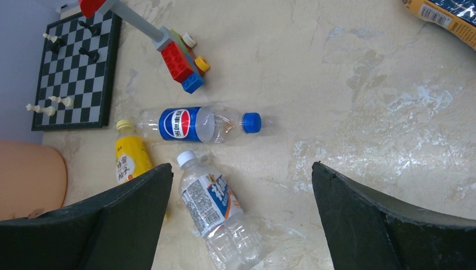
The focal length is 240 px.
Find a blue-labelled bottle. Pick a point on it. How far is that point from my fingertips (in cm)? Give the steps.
Where the fingertips would meet: at (239, 181), depth ≈ 14.8 cm
Blue-labelled bottle: at (212, 124), depth ≈ 36.3 cm
Ahead = object depth - fingertip depth = 36.3 - 14.8 = 21.5 cm
Right of the fingertips ≈ -4.3 cm
Down from the fingertips ≈ -4.8 cm
Distance = √(ahead² + right² + down²) = √(21.5² + (-4.3)² + (-4.8)²) = 22.4 cm
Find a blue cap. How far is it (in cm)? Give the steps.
Location: (252, 118)
Opposite edges: (252, 112), (252, 133)
Size in pixels = 133 - 112 = 21 px
Real size ≈ 2.9 cm
Distance from the camera = focal length · real size / size in pixels = 240 · 2.9 / 21 = 33.1 cm
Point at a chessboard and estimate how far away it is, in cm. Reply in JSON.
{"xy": [76, 78], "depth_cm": 60.4}
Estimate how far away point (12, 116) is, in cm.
67.0
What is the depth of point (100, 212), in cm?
7.4
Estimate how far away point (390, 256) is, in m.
0.072
